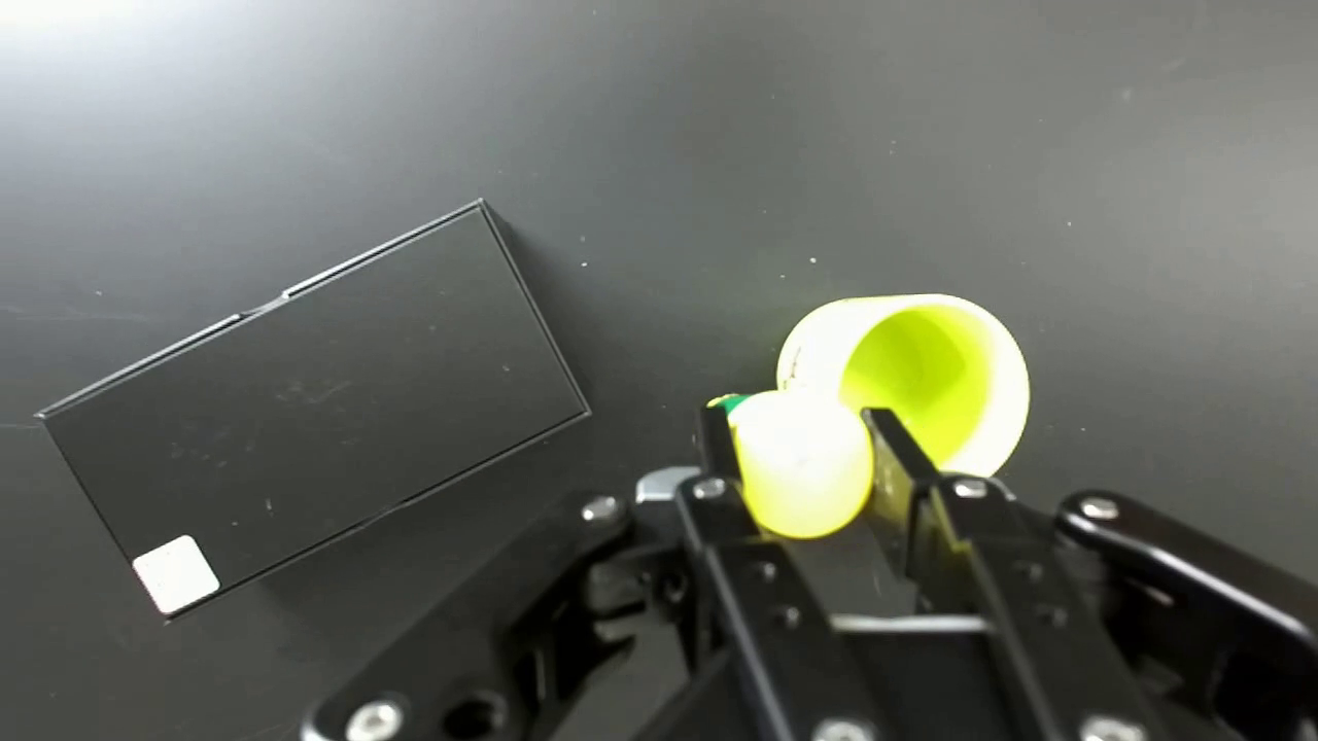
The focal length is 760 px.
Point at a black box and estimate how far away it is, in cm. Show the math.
Position in the image: (318, 413)
Edge pixels: (100, 517), (535, 305)
Size in the image = √((535 − 100)² + (517 − 305)²) = 484 px
True size ≈ 19.7 cm
Distance = focal length × true size / size in the image = 760 × 19.7 / 484 = 30.9 cm
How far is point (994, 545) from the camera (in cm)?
10.4
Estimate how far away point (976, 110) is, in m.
0.405
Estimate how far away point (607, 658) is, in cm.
12.2
